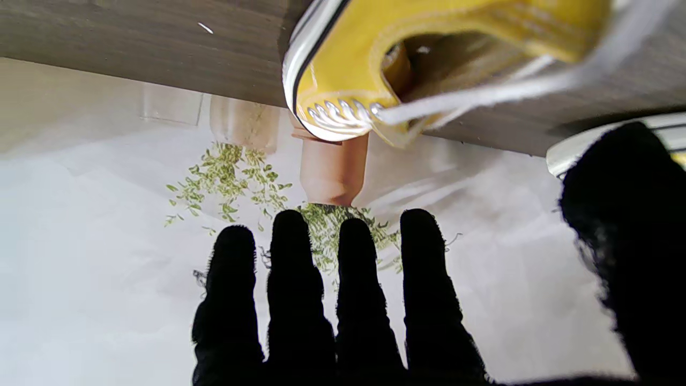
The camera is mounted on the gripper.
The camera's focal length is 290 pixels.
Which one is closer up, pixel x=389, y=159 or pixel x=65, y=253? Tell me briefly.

Pixel x=65, y=253, by the look of it.

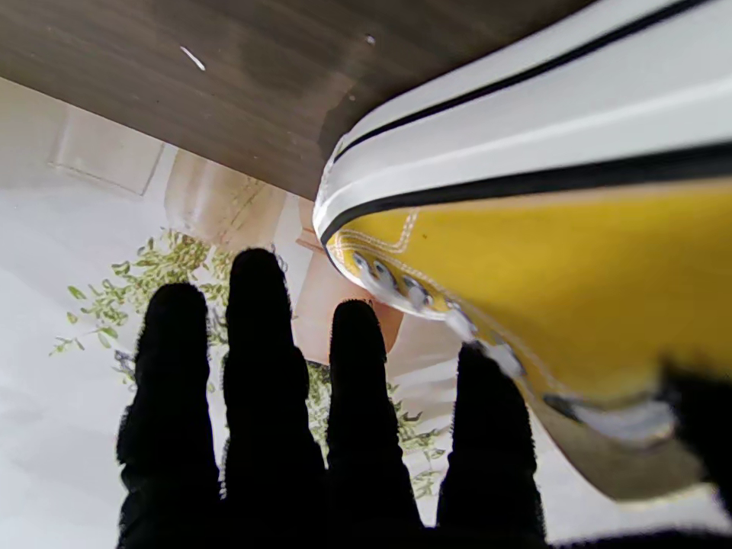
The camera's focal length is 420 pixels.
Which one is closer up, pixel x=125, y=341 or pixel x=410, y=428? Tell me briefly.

Pixel x=125, y=341, by the look of it.

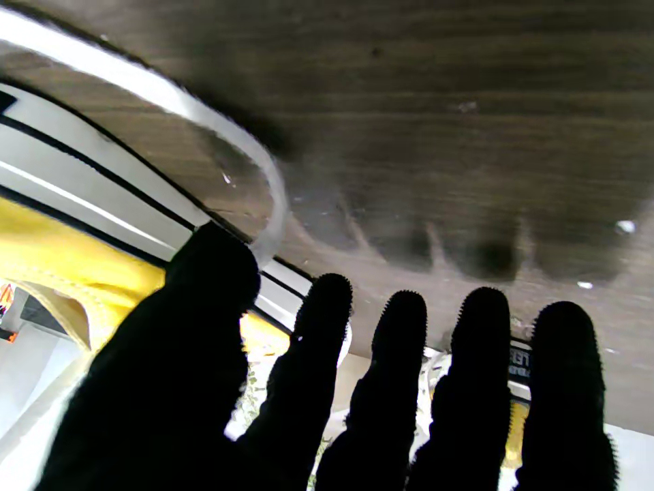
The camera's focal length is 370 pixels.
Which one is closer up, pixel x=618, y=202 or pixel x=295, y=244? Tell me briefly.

Pixel x=618, y=202, by the look of it.

